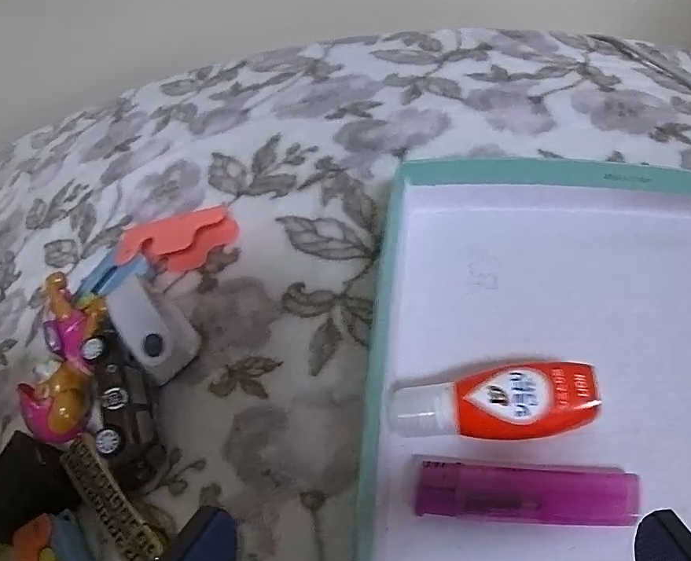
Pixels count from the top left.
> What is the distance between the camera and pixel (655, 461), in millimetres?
143
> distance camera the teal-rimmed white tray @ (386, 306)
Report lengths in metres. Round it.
0.18
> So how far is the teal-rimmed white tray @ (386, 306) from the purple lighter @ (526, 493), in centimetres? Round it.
9
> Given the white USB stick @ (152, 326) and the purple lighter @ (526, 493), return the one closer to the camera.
purple lighter
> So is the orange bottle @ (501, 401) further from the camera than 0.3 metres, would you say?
No
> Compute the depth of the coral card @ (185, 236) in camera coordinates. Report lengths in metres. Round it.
0.25
